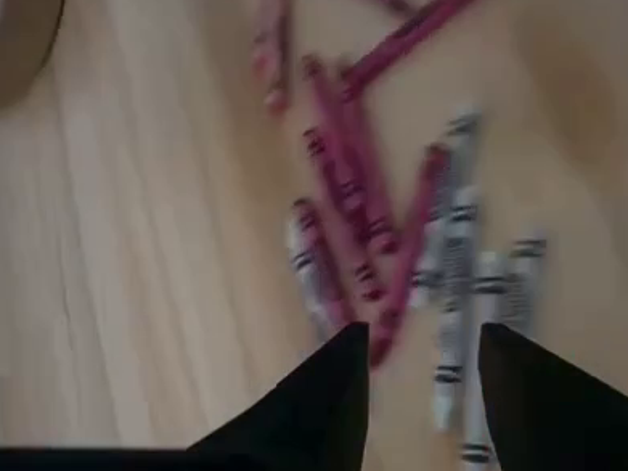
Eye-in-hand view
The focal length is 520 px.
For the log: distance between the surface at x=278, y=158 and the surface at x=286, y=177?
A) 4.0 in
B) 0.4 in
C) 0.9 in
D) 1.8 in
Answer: B)
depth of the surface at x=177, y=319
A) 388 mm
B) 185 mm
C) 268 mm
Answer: C)
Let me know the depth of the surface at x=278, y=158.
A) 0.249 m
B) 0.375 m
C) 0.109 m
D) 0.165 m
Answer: A)
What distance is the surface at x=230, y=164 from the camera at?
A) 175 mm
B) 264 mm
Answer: B)
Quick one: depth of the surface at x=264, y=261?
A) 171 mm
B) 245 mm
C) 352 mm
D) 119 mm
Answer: B)
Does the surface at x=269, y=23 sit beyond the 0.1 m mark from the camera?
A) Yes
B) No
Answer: A)
